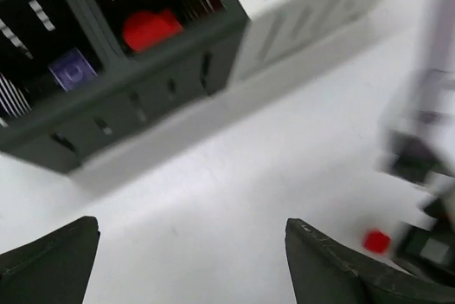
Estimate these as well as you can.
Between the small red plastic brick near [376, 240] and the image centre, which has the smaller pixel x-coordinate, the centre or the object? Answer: the centre
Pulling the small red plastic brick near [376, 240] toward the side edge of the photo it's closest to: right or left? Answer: right
